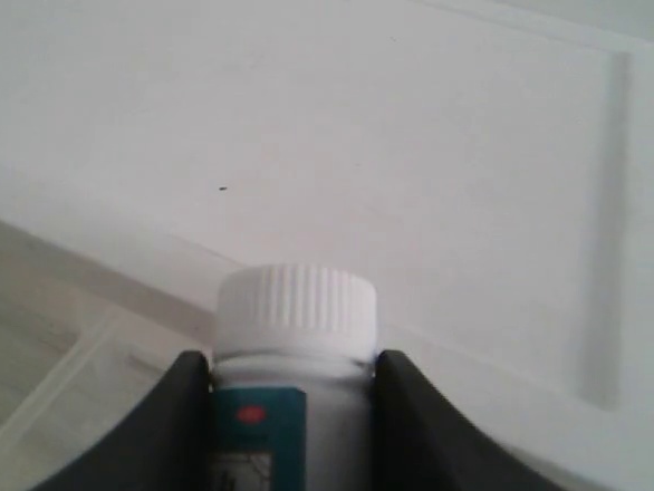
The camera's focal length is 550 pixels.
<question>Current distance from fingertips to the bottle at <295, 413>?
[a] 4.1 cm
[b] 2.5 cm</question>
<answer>b</answer>
